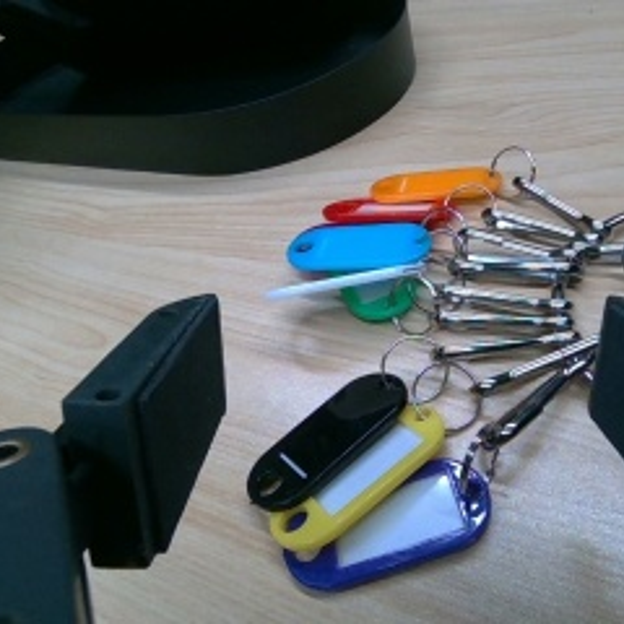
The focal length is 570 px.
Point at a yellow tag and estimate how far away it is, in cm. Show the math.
Pixel: (323, 516)
Endpoints: (281, 545), (440, 419)
Span in the image = sqrt((440 - 281)**2 + (545 - 419)**2) = 203 px
True span ~ 4.6 cm
Distance from the camera = focal length * true span / span in the image = 570 * 4.6 / 203 = 12.9 cm
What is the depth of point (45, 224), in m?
0.25
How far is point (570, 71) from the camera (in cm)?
24.8
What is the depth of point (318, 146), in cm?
24.3
